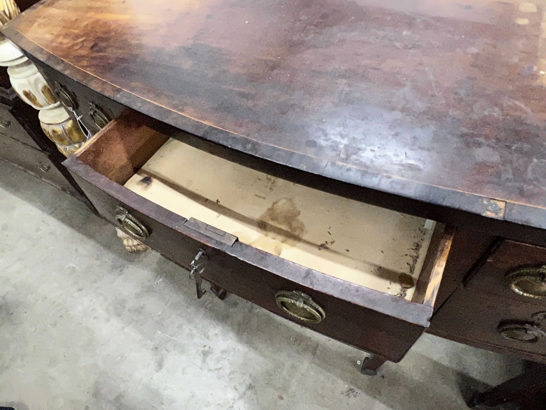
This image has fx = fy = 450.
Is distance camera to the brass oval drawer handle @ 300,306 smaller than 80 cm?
yes
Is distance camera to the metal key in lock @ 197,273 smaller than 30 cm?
no
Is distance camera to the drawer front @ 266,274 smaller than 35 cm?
no
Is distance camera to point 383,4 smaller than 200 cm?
yes
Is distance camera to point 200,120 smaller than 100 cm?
yes
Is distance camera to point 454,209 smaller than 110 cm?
yes
